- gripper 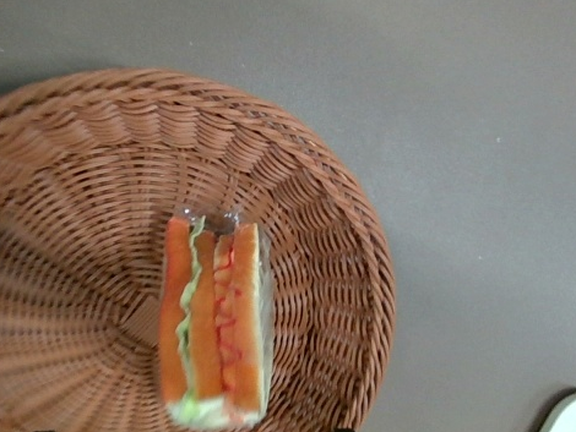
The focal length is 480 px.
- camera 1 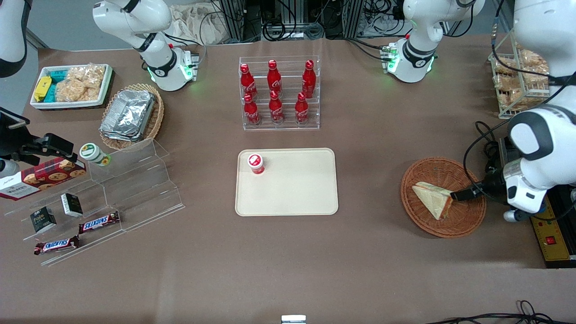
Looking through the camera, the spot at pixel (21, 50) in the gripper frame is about 0.252 m away.
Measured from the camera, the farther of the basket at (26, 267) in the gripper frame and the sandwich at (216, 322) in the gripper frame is the basket.
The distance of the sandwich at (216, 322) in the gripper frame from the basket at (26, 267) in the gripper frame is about 0.127 m.
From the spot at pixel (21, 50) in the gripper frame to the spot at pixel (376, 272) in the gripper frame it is 0.230 m.
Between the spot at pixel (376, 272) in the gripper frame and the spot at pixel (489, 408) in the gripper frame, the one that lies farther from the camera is the spot at pixel (489, 408) in the gripper frame.
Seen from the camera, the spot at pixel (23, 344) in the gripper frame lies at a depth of 0.268 m.
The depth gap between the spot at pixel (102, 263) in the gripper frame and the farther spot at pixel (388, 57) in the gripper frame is 0.046 m.
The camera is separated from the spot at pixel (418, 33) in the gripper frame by 0.320 m.
